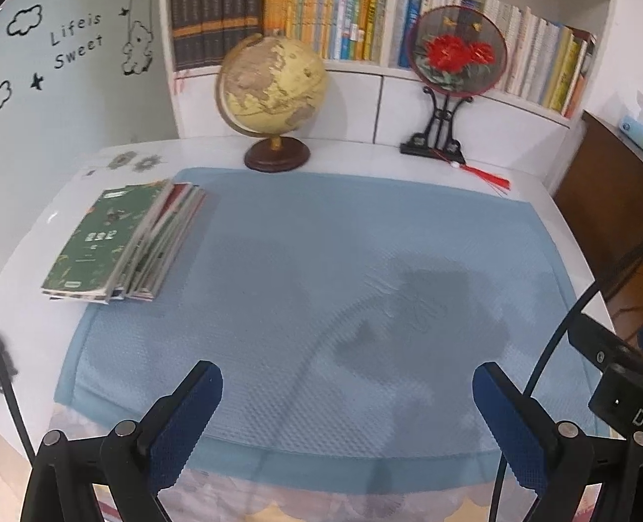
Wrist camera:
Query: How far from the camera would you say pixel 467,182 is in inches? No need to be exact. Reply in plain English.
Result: Close to 23 in.
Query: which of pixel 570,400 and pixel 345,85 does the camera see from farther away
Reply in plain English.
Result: Pixel 345,85 sits farther back.
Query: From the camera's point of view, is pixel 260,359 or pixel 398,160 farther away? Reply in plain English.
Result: Pixel 398,160, I'd say.
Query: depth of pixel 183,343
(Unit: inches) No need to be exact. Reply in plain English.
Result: Estimated at 13 in.
